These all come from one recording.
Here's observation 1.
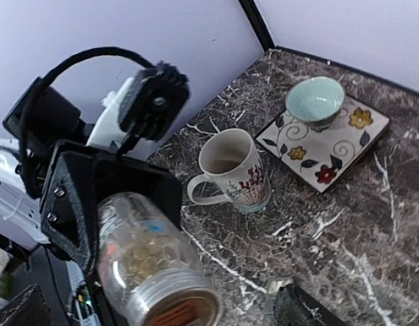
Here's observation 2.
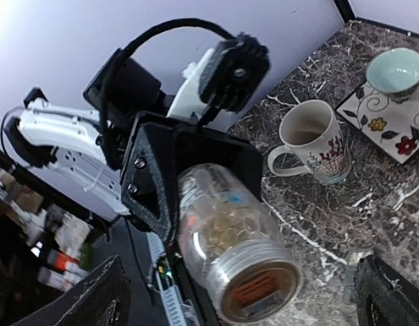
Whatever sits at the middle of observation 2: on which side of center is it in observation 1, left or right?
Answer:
left
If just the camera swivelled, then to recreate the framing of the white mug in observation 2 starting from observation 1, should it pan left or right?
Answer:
left
